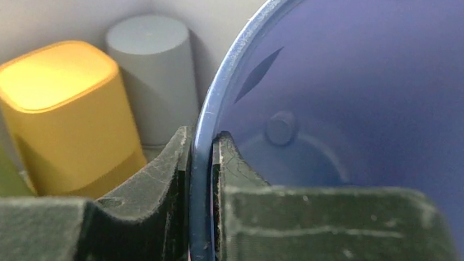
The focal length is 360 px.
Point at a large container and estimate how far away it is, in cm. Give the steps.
Pixel: (58, 89)
Opposite edges: (15, 143), (126, 101)
Size in pixels = √((126 − 15)² + (143 − 101)²) = 119 px
Actual size ≈ 21.1 cm
Depth = focal length × actual size / size in pixels = 360 × 21.1 / 119 = 63.8 cm
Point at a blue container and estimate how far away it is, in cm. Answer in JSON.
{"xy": [387, 85], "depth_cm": 20.4}
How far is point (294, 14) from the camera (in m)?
0.169
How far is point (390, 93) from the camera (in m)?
0.205
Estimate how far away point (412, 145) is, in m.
0.207
